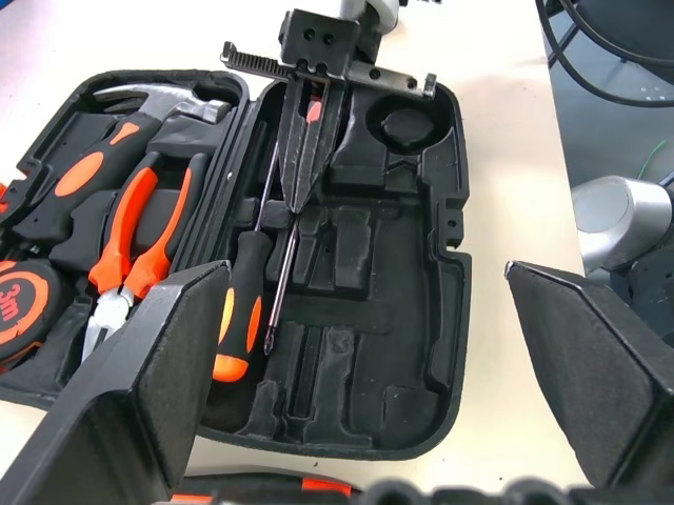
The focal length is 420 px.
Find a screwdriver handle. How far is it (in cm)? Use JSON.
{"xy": [242, 312], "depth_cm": 21.7}
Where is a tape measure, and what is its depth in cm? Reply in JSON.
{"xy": [34, 291], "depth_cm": 23.0}
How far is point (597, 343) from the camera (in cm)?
6.9
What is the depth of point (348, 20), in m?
0.23
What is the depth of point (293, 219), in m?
0.25
